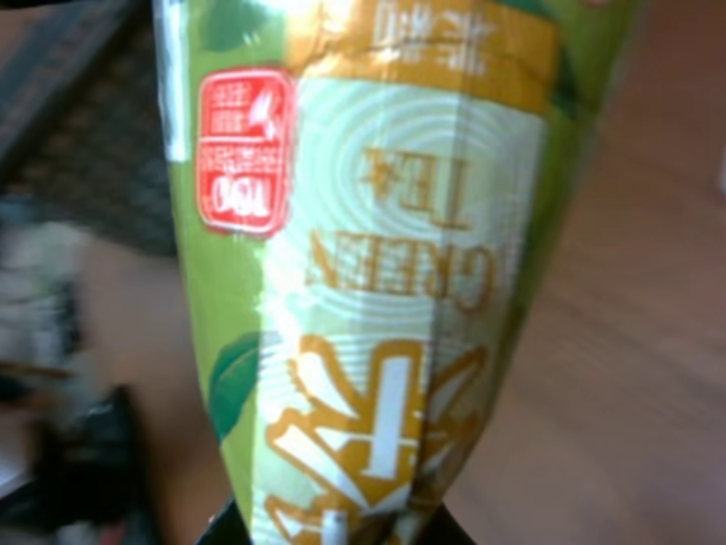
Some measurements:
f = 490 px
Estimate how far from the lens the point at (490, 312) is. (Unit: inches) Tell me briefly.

Approximately 2.8 inches.

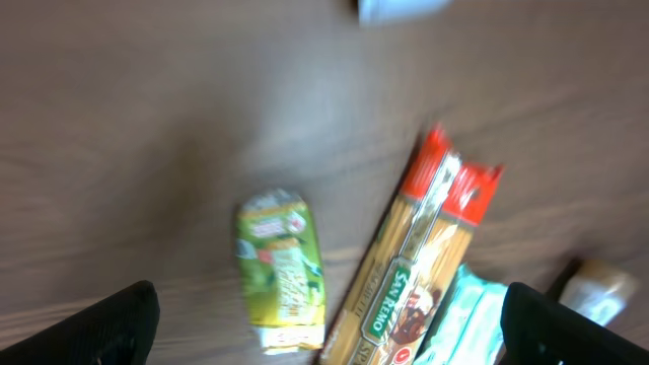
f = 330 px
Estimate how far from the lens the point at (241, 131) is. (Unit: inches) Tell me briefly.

Approximately 11.5 inches.

